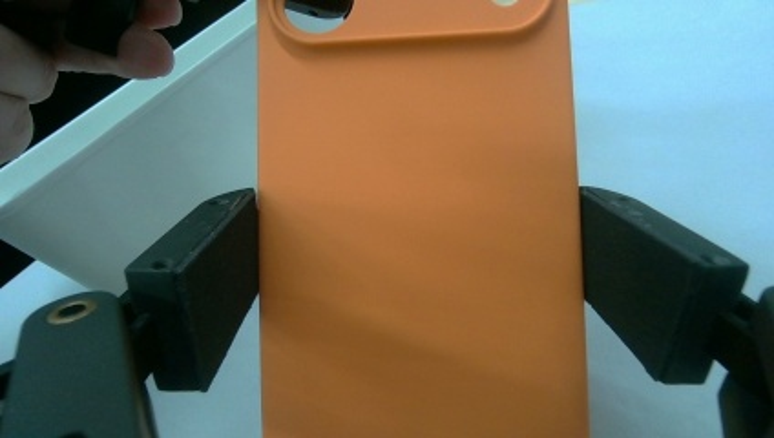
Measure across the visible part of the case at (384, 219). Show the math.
True span ≈ 7.3 cm
Edge pixels: (260, 219), (579, 219)
Span in the image = 579 - 260 = 319 px
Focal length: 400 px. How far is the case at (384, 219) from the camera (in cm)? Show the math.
Distance = focal length × true span / span in the image = 400 × 7.3 / 319 = 9.2 cm
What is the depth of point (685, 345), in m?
0.068
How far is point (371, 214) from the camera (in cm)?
9.0
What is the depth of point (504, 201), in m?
0.089
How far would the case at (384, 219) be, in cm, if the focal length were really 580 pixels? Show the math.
Distance = focal length × true span / span in the image = 580 × 7.3 / 319 = 13.3 cm
